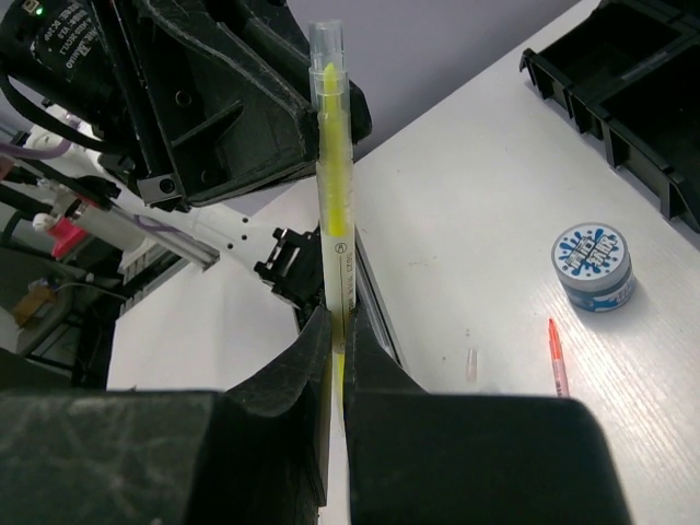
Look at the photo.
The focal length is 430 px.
Please estimate the real-world length of the tape roll, taking its longest visible dimension. Use metres. Leave out the unit.

0.088

Compute the depth of the tape roll in camera coordinates. Use metres. Leave out the unit.

0.383

Using depth, how far is the tape roll at (x=592, y=266) from the pink pen at (x=558, y=354) (metres)? Leave out the unit.

0.099

